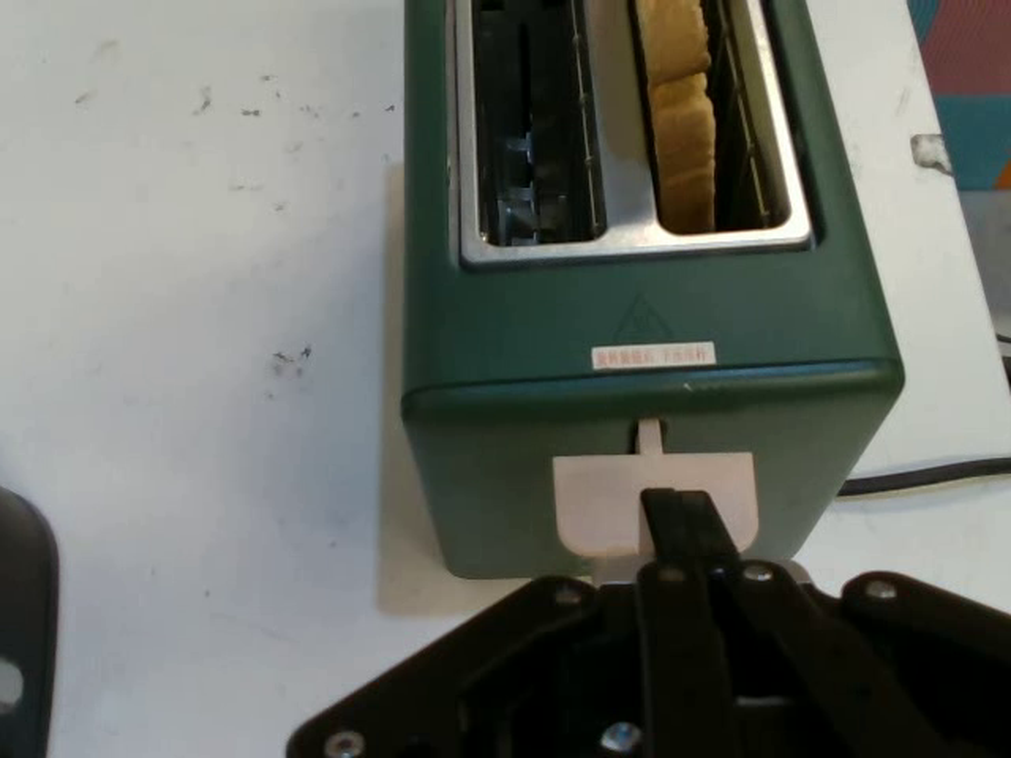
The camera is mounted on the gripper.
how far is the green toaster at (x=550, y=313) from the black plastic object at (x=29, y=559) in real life ~25.3 cm
